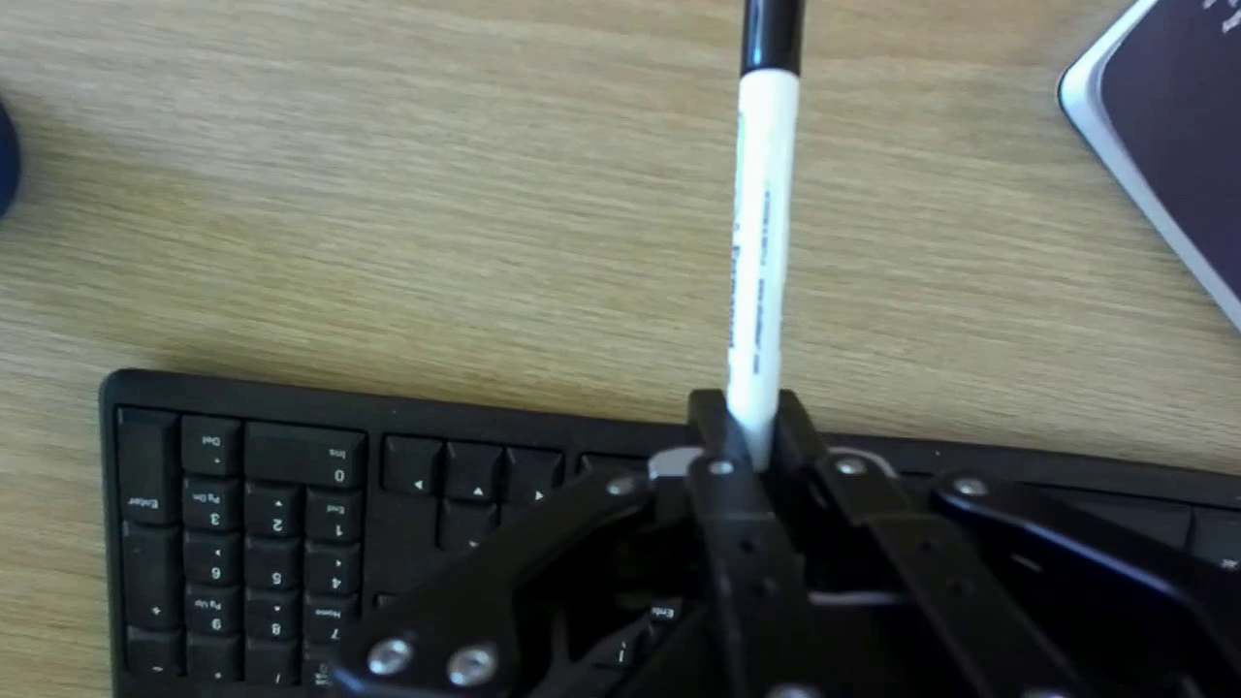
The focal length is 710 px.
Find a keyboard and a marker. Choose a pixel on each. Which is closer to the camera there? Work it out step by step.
Keyboard: at (299, 497), depth ≈ 22.0 cm
Marker: at (760, 394), depth ≈ 14.7 cm
Depths: 14.7 < 22.0
Closer: marker
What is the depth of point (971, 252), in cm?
22.7
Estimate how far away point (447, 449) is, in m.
0.220
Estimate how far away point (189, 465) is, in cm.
21.5
